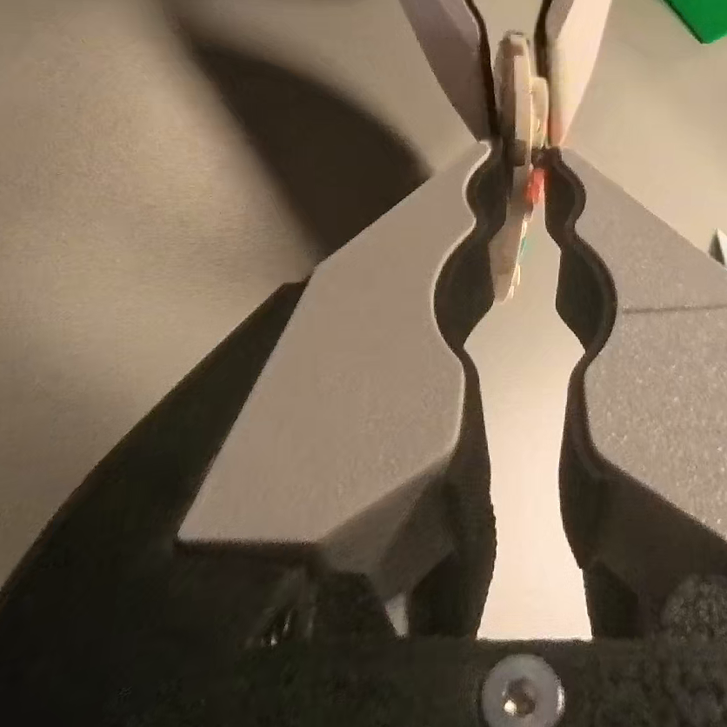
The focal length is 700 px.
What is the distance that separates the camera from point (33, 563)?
0.077 meters

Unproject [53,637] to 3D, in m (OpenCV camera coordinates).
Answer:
(-0.023, 0.021, 0.071)

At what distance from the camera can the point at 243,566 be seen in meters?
0.072

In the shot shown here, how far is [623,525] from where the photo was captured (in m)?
0.071

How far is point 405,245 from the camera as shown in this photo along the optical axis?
0.104 m

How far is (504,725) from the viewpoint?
0.188 feet

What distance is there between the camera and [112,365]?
0.148 metres

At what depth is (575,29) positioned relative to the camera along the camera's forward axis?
135 millimetres

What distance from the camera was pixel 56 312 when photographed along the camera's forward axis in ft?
0.475

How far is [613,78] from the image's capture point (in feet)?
0.815
